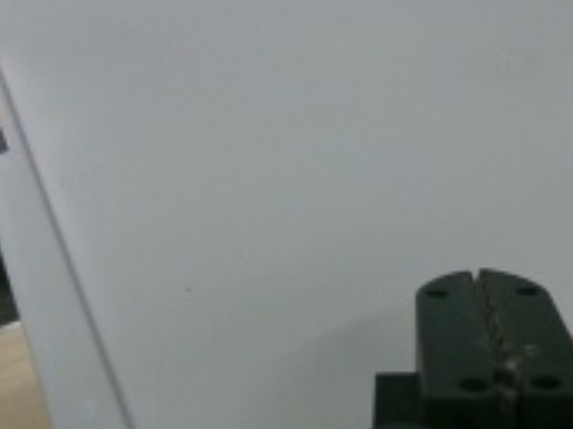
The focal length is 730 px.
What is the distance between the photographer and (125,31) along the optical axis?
0.20 m

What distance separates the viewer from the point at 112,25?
0.658ft

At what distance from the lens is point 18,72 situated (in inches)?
7.26

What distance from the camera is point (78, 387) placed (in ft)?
0.36

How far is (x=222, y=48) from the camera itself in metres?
0.19

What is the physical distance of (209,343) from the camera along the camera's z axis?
0.10 metres

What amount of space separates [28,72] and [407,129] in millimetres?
89

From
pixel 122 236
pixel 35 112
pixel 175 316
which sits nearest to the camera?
pixel 175 316

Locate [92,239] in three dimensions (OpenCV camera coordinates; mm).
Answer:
(-33, 5, 133)

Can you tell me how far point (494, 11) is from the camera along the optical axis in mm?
197

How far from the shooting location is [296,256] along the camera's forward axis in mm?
113

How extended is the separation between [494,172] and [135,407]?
81 mm

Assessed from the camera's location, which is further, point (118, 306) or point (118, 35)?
point (118, 35)

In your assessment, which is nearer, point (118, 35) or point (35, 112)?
point (35, 112)

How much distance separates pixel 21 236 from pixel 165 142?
0.121 feet

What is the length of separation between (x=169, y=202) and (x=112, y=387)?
0.160 feet

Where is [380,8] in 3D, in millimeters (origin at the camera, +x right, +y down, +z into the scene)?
(26, -56, 202)

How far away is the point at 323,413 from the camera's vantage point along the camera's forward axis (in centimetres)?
8.7

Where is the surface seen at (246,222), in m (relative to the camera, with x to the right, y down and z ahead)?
(-0.006, 0.002, 0.123)

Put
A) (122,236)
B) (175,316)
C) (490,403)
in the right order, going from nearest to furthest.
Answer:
1. (490,403)
2. (175,316)
3. (122,236)

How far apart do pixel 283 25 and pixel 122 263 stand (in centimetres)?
10.5

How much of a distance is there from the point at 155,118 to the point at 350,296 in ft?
0.26

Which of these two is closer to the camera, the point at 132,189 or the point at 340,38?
the point at 132,189
